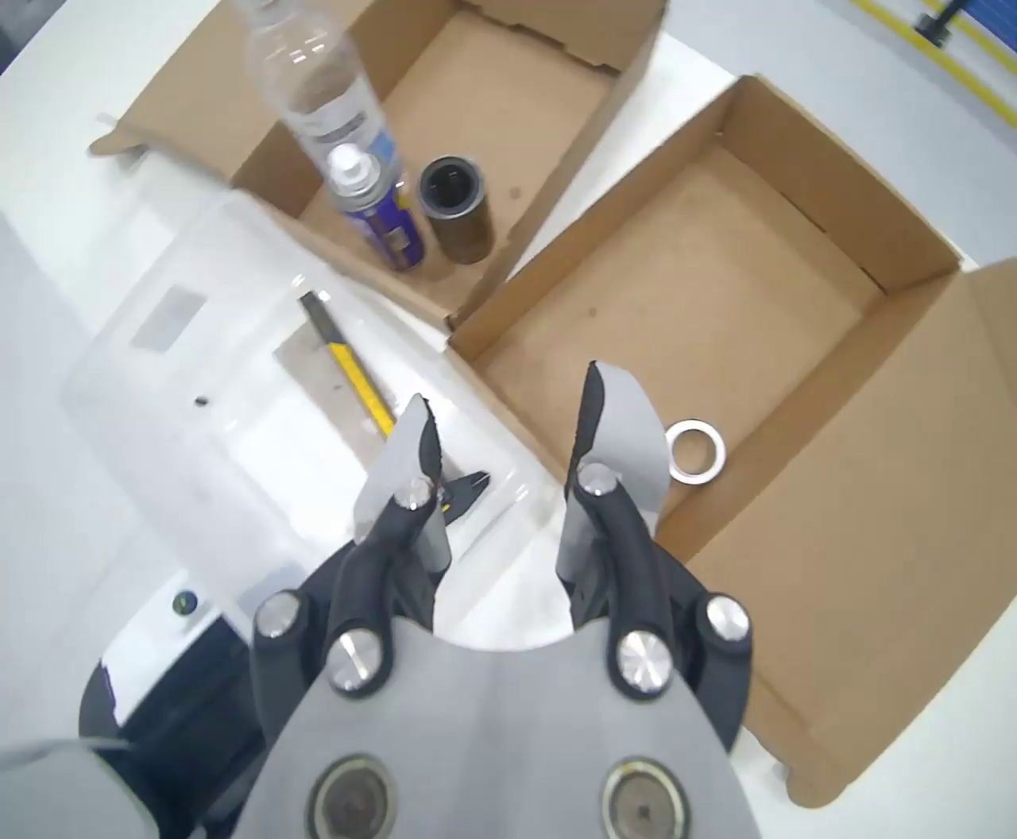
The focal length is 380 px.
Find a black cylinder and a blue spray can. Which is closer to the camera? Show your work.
Black cylinder: at (454, 193), depth: about 29.1 cm
Blue spray can: at (369, 193), depth: about 24.2 cm
Compare the depths: 24.2 < 29.1
Answer: blue spray can
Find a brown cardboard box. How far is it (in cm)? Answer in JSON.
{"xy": [775, 298], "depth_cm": 31.1}
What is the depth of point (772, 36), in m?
1.194
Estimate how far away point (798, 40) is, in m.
1.186
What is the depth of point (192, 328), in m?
0.295
